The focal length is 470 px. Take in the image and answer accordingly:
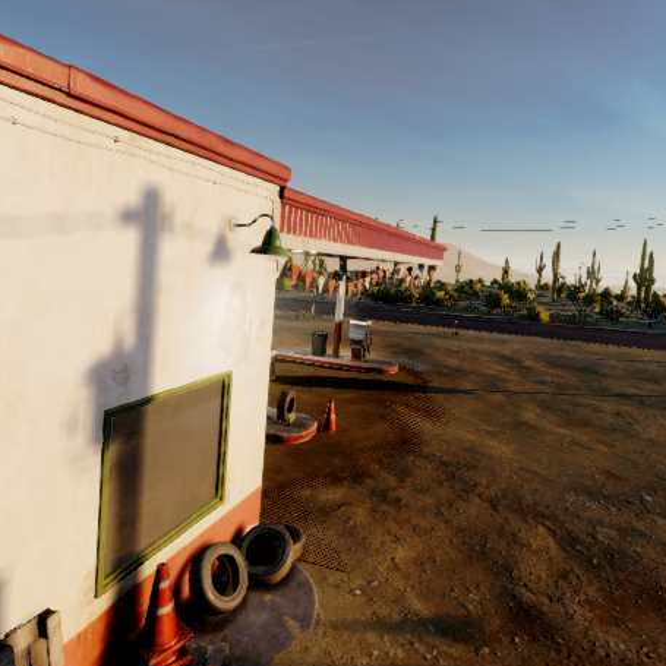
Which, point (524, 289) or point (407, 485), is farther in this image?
point (524, 289)

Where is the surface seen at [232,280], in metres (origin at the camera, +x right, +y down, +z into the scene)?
(-1.12, -0.61, 5.37)

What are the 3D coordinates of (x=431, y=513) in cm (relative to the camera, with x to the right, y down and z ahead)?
(159, 283, 764)

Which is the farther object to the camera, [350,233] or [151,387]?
[350,233]

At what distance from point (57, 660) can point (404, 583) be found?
3713 millimetres

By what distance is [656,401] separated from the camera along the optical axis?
47.0 feet

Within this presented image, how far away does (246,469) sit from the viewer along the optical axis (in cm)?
628

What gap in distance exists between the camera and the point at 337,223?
7972mm

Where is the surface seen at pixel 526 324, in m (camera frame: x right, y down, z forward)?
(13.15, -0.64, 30.82)

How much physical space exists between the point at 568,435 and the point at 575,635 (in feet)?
22.8

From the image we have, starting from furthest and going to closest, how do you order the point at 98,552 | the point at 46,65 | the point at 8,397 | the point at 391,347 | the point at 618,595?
the point at 391,347 → the point at 618,595 → the point at 98,552 → the point at 8,397 → the point at 46,65

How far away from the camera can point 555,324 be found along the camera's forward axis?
107 feet

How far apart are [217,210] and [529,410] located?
11.3 metres

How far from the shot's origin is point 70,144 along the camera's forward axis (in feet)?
11.0

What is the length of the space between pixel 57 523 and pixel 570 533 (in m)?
6.81

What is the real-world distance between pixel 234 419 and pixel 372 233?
5423mm

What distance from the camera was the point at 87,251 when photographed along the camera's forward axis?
11.9 feet

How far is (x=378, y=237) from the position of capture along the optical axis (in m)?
10.2

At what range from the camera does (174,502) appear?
515 centimetres

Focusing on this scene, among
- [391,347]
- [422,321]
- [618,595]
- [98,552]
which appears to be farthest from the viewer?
[422,321]

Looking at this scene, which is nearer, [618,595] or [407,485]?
[618,595]

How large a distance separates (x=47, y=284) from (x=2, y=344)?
0.47m

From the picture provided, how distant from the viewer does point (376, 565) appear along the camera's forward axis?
6.33 meters
